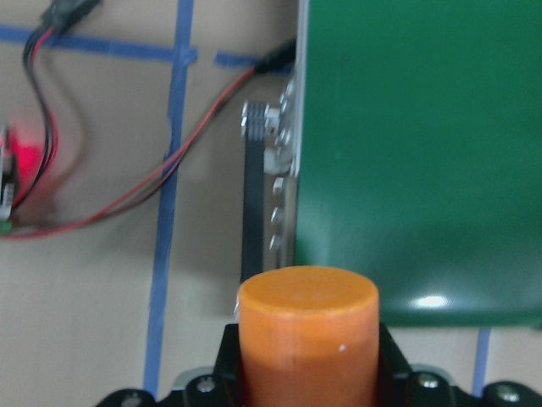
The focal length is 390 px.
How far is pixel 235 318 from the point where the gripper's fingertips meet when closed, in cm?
11.7

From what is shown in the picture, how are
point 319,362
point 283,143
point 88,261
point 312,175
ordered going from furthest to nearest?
point 88,261, point 283,143, point 312,175, point 319,362

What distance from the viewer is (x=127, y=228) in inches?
10.08

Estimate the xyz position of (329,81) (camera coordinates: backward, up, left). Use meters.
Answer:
(-0.199, 0.061, -0.028)

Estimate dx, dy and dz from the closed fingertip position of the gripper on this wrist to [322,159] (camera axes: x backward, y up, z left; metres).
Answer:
(-0.039, 0.080, -0.012)

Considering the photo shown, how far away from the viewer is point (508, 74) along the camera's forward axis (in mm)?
212

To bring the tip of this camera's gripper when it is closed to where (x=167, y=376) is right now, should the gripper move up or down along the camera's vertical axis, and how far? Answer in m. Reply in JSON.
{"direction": "down", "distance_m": 0.058}

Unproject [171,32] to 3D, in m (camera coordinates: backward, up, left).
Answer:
(-0.257, 0.112, 0.068)

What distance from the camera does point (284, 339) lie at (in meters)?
0.12

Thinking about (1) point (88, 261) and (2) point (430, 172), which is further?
(1) point (88, 261)

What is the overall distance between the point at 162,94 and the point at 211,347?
17.2cm

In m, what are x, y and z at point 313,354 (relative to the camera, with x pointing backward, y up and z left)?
(-0.120, -0.046, -0.012)

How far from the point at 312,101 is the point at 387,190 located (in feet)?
0.20

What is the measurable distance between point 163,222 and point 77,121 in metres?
0.08

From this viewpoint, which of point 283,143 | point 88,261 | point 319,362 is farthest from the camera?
point 88,261

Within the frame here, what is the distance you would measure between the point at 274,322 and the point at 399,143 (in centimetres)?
12.5

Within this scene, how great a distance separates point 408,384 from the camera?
111 millimetres

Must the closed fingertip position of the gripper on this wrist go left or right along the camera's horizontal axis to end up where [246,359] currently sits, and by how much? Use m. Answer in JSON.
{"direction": "left", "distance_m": 0.021}

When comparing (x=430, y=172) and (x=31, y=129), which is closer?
(x=430, y=172)

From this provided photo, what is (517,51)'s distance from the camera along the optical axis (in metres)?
0.21

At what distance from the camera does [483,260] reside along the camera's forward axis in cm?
21.4

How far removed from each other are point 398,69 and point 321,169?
0.07 metres

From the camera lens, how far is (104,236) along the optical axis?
0.25 metres

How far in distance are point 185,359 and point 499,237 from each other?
0.686ft

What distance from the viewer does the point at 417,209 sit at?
208 mm

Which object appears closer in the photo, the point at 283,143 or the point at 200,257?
the point at 283,143

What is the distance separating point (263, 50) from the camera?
0.874 feet
